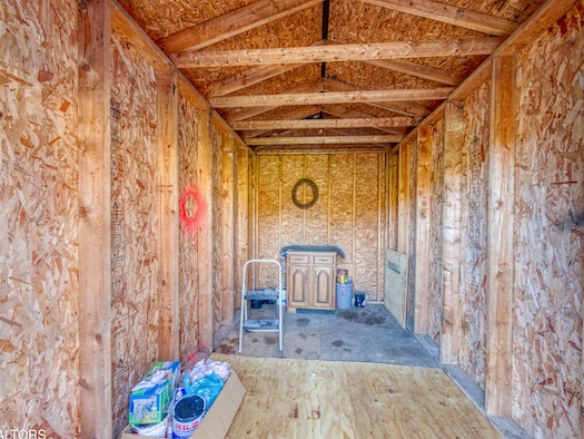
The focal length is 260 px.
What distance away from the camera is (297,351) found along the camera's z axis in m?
2.99

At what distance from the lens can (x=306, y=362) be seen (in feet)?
8.96

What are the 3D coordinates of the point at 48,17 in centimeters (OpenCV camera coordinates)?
(-115, -95, 128)

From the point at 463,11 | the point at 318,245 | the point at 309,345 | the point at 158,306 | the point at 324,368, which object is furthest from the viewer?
the point at 318,245

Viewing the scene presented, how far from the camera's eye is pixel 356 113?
144 inches

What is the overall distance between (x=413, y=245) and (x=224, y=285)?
2.76 metres

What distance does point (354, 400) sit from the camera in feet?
7.09

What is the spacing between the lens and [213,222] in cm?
328

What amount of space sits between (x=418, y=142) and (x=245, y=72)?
2280 millimetres

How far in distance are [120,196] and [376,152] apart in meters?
4.20

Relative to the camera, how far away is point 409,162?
12.7 feet

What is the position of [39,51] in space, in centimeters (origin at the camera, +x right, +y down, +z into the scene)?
(-115, -76, 124)

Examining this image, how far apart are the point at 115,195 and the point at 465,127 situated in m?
3.06

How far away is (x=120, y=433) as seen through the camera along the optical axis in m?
1.68

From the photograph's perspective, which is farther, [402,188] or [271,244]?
[271,244]

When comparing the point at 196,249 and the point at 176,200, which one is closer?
the point at 176,200

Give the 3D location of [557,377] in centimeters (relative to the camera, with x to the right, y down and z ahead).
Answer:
(155, 92, 147)

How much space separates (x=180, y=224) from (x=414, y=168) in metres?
3.14

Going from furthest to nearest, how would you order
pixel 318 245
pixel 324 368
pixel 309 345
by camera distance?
pixel 318 245
pixel 309 345
pixel 324 368

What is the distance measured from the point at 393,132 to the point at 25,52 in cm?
387

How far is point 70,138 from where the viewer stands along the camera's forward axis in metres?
1.41

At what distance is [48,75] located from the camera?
4.22 ft

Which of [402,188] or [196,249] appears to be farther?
[402,188]
